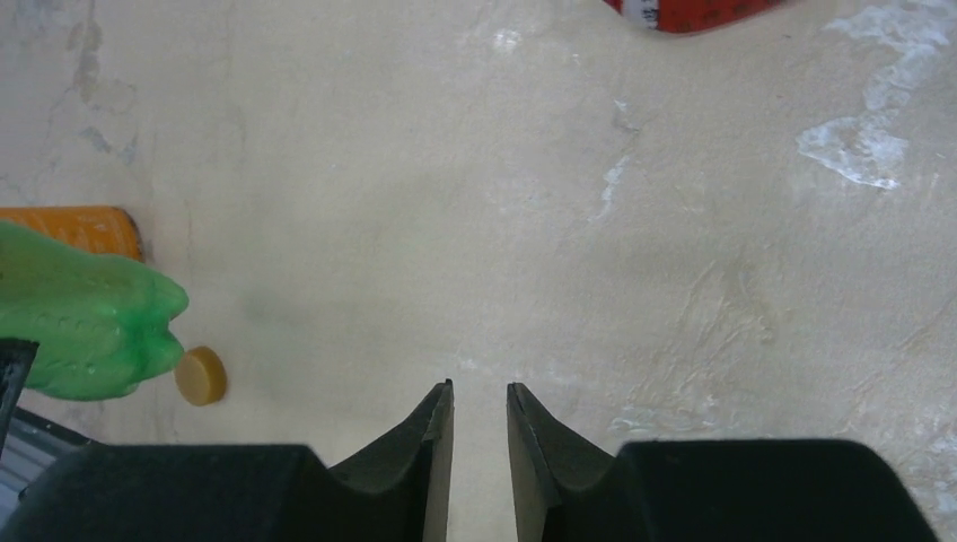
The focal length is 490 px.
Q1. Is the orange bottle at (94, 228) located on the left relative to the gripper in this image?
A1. yep

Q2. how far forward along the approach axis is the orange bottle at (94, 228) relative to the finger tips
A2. around 0.185 m

